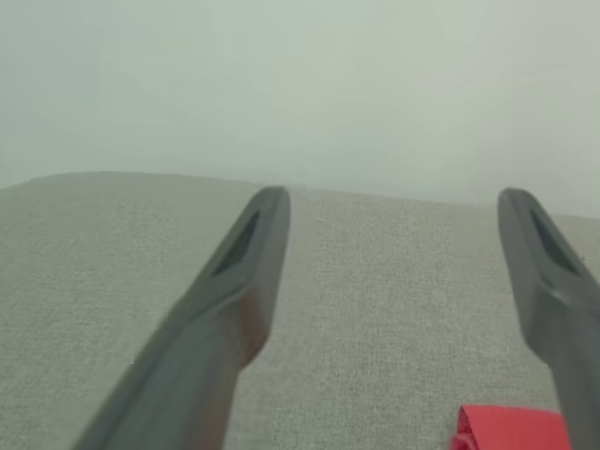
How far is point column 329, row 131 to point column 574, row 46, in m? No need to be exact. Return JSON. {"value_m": 0.30}
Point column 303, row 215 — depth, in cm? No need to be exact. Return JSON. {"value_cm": 42}
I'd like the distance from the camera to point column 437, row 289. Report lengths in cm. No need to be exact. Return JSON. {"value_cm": 33}
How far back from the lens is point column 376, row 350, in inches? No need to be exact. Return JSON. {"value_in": 11}
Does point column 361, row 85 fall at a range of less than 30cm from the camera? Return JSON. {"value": false}
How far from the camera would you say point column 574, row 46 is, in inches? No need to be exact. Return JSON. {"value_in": 21}
